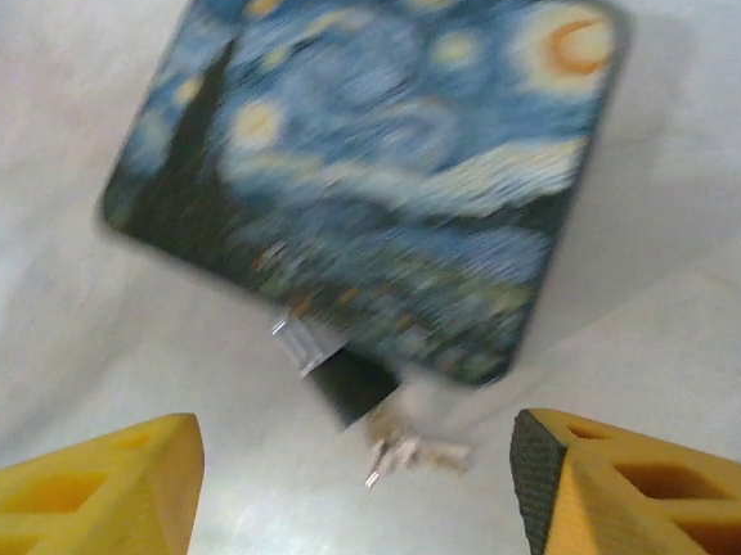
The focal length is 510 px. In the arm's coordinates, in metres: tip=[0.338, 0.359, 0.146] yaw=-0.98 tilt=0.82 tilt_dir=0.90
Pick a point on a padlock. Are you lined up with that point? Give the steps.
Padlock: pixel (349, 383)
Going straight down, the gripper lands at: (453, 423)
Error right in the image ≈ -0.042 m
Error up in the image ≈ 0.016 m
Image right, in the arm's axes = (cos(yaw), sin(yaw)) = (cos(-0.98), sin(-0.98)) = (0.557, -0.830)
Image up, in the arm's axes = (-sin(yaw), cos(yaw)) = (0.830, 0.557)
Move = error right * image right + error up * image up = -0.042 * (0.557, -0.830) + 0.016 * (0.830, 0.557) = (-0.010, 0.044) m
New position = tip + move = (0.338, 0.359) + (-0.010, 0.044) = (0.328, 0.403) m
Length of the move = sqrt((-0.010)^2 + 0.044^2) = 0.045 m
Lined up (within 0.02 m)? 0.045 >= 0.02, so no
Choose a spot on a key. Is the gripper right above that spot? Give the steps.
Key: pixel (423, 454)
Going straight down, the gripper lands at: (453, 423)
Error right in the image ≈ -0.013 m
Error up in the image ≈ -0.013 m
Image right, in the arm's axes = (cos(yaw), sin(yaw)) = (cos(-0.98), sin(-0.98)) = (0.557, -0.830)
Image up, in the arm's axes = (-sin(yaw), cos(yaw)) = (0.830, 0.557)
Move = error right * image right + error up * image up = -0.013 * (0.557, -0.830) + (-0.013) * (0.830, 0.557) = (-0.018, 0.004) m
New position = tip + move = (0.338, 0.359) + (-0.018, 0.004) = (0.320, 0.363) m
Length of the move = sqrt((-0.018)^2 + 0.004^2) = 0.018 m
Lined up (within 0.02 m)? 0.018 < 0.02, so yes
